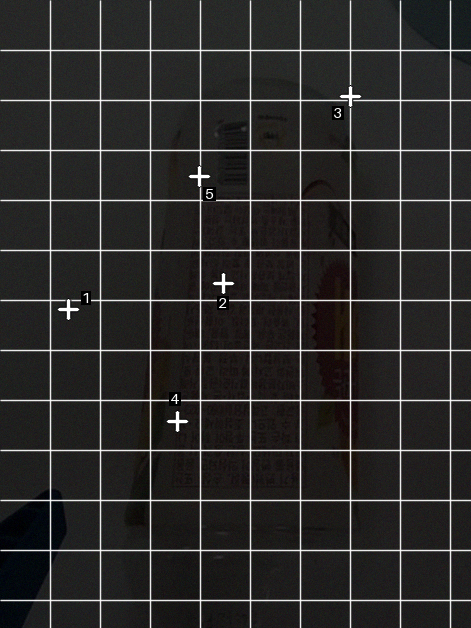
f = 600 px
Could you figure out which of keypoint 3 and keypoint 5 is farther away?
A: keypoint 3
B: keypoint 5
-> A
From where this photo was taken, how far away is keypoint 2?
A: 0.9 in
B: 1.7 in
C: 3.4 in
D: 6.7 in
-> D
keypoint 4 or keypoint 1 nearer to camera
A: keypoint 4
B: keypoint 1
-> A
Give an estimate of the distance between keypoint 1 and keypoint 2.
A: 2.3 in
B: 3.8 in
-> B
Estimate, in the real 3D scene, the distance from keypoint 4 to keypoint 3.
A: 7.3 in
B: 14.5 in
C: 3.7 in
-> A
